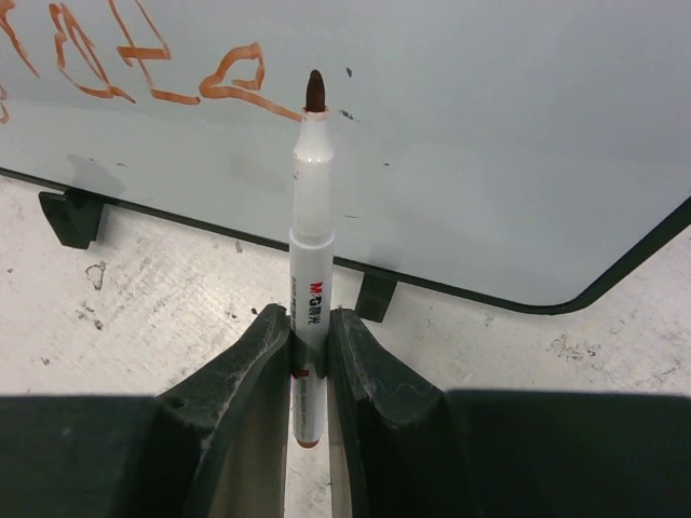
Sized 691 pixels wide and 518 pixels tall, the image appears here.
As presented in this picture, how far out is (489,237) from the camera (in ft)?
0.508

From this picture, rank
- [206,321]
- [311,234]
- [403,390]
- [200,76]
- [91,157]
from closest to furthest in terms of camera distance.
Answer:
[403,390] → [311,234] → [200,76] → [91,157] → [206,321]

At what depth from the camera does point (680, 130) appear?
0.337ft

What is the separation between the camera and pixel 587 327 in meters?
0.207

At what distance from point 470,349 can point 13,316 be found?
22.6 cm

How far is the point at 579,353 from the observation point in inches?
8.16

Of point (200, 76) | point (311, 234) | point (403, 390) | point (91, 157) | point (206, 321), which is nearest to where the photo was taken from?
point (403, 390)

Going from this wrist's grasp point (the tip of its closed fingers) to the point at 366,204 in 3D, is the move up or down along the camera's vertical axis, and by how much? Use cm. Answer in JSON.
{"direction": "up", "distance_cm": 3.6}

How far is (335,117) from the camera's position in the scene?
127 mm

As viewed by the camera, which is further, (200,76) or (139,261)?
(139,261)

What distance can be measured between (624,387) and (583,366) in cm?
1.9

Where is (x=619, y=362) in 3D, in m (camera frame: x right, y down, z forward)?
(0.117, 0.044, 0.206)

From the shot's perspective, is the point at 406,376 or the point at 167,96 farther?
the point at 167,96

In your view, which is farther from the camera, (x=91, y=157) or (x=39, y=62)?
(x=91, y=157)

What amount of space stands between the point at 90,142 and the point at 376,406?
0.154m

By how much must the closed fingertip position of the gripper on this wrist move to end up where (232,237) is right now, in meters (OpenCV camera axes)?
(-0.038, -0.027, 0.053)

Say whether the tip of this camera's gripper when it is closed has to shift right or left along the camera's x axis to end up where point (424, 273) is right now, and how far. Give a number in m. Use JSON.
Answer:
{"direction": "right", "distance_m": 0.042}

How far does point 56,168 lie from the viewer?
0.191m

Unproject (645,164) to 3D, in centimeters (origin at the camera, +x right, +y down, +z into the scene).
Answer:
(7.0, -2.2, 11.4)

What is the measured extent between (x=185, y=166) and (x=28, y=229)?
0.124 m

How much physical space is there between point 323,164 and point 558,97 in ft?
0.180

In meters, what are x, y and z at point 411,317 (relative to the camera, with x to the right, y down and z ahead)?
(0.030, 0.026, 0.213)

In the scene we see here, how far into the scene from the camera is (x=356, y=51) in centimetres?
10.6

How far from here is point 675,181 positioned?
11.6 centimetres

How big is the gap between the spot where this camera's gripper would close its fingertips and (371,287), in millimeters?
44

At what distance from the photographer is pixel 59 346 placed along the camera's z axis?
22.7 cm
